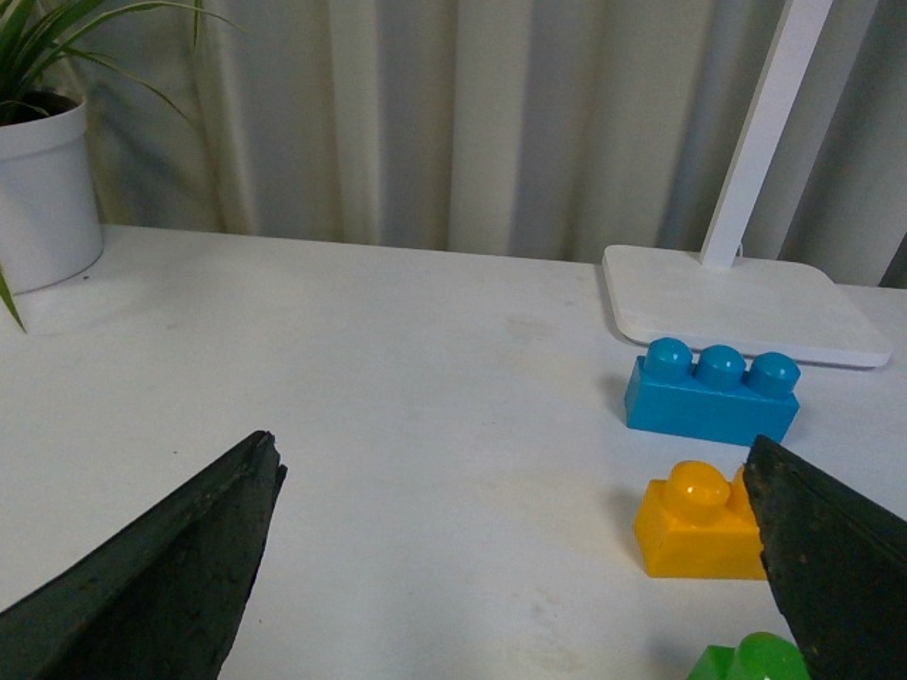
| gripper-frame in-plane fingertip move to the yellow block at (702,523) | 11 centimeters right, 14 centimeters down. |
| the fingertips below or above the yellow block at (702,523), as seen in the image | Above. |
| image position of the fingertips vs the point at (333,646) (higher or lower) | Higher. |
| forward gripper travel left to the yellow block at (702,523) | 11 centimeters. |
